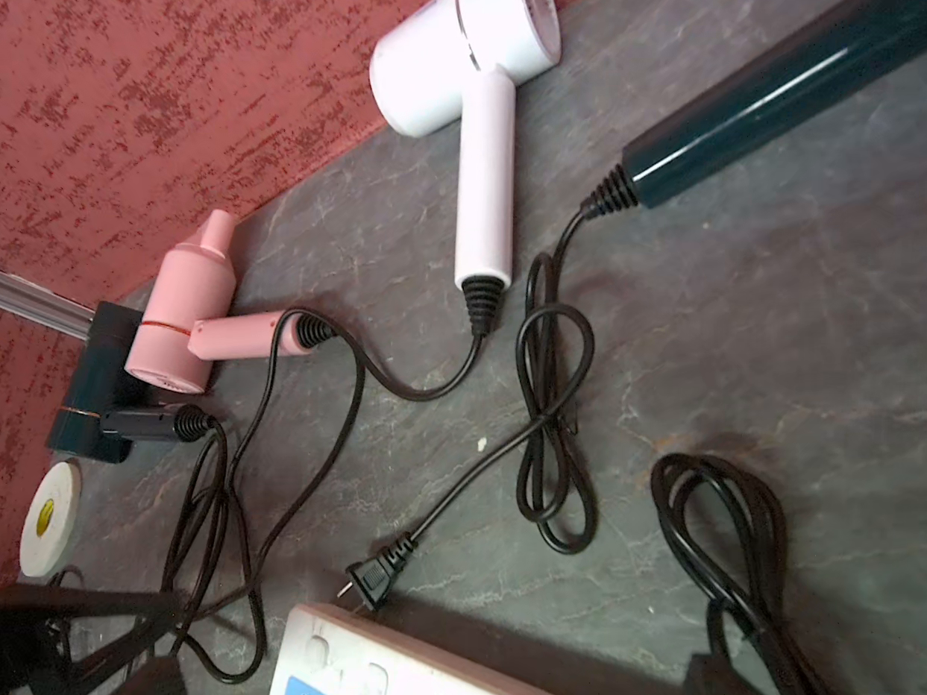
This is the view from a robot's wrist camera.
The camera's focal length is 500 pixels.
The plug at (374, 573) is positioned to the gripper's left.
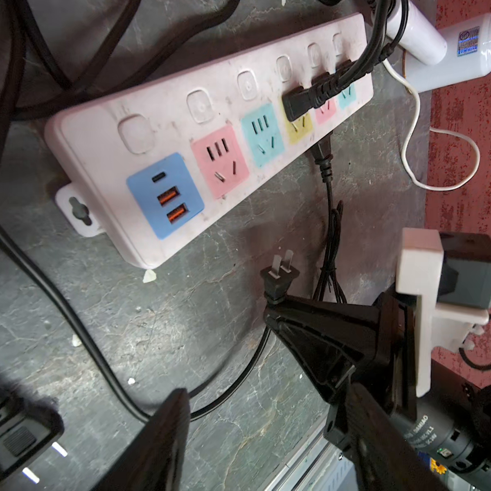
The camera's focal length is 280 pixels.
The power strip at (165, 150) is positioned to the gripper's left.
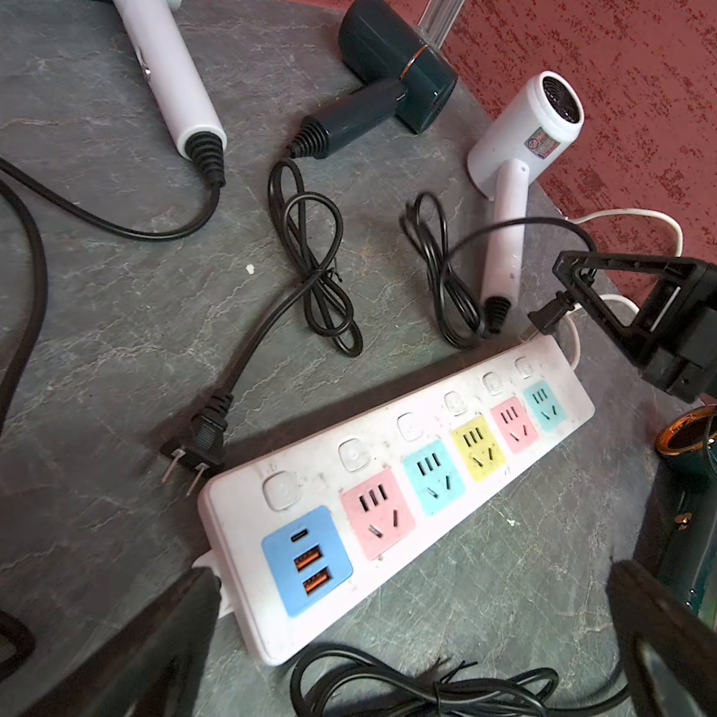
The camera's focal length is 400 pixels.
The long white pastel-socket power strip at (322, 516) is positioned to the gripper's left.
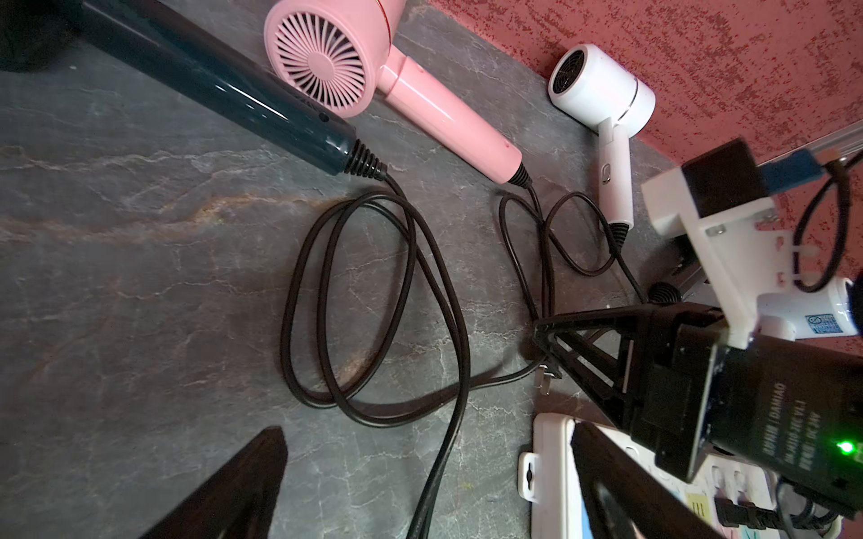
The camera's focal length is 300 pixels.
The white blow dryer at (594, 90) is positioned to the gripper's right.
